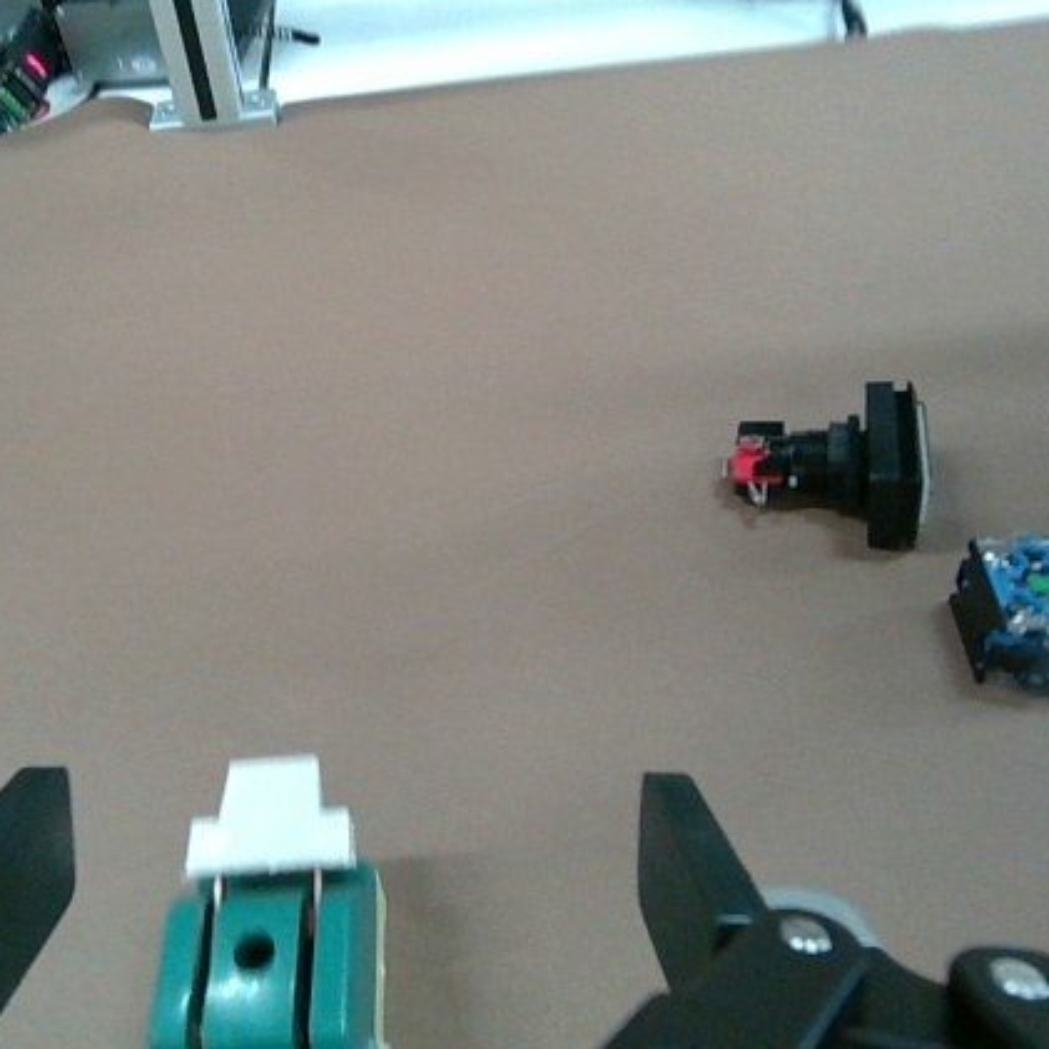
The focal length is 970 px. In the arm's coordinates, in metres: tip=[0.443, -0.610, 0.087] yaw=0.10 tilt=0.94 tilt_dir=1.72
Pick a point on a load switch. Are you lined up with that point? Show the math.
Load switch: pixel (262, 960)
Going straight down, the gripper lands at: (405, 1028)
Offset right in the image ≈ -0.027 m
Offset up in the image ≈ 0.001 m
Image right, in the arm's axes = (cos(yaw), sin(yaw)) = (cos(0.10), sin(0.10)) = (0.995, 0.100)
Image up, in the arm's axes = (-sin(yaw), cos(yaw)) = (-0.100, 0.995)
Move = offset right × image right + offset up × image up = -0.027 × (0.995, 0.100) + 0.001 × (-0.100, 0.995) = (-0.027, -0.002) m
Target = tip + move = (0.443, -0.610) + (-0.027, -0.002) = (0.416, -0.612) m
Distance to move = √((-0.027)² + (-0.002)²) = 0.027 m
Lined up (within 0.02 m)? 0.027 ≥ 0.02, so no
